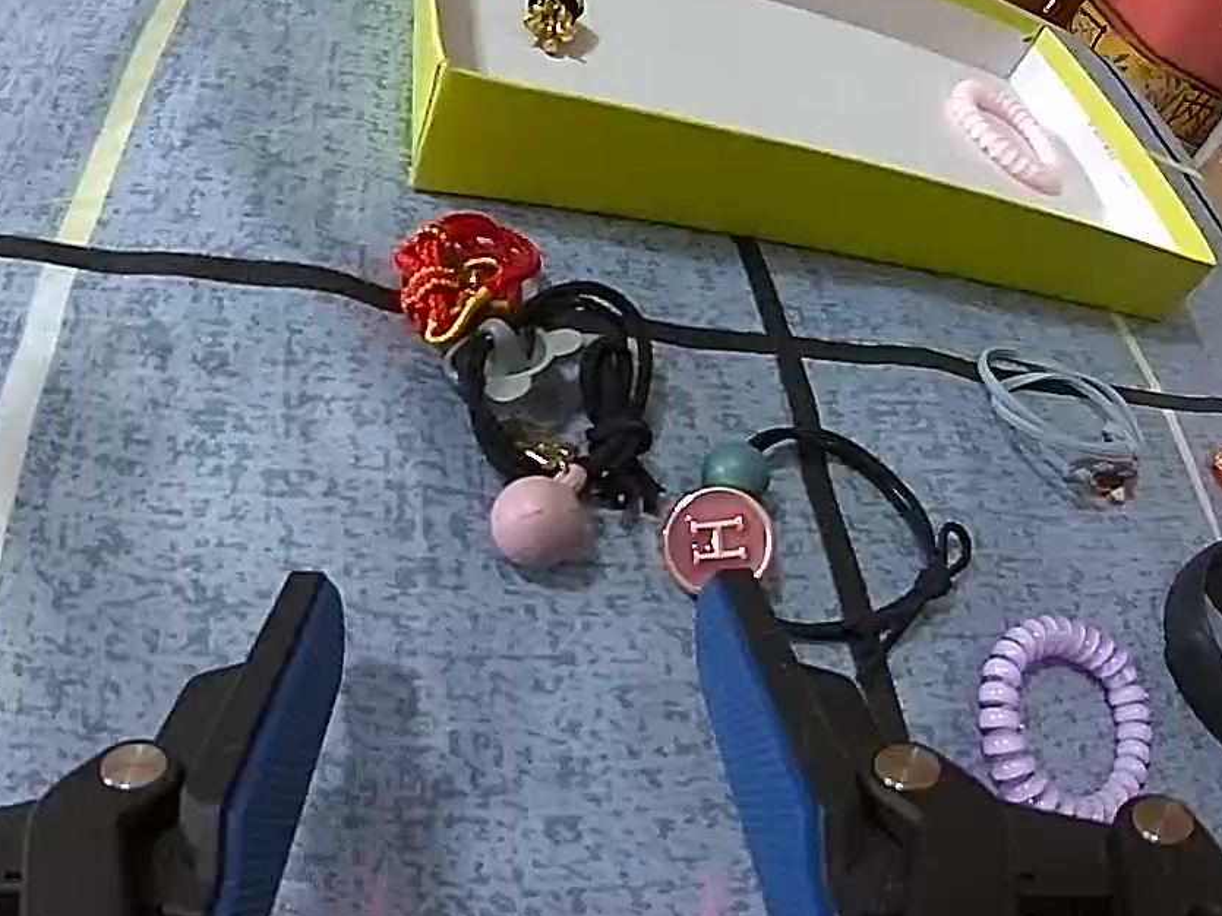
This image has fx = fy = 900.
The pink bead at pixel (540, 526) is the target; the vertical direction the small gold charm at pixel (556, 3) needs to travel in the image is down.
toward the pink bead, the camera-relative depth direction for the small gold charm: closer
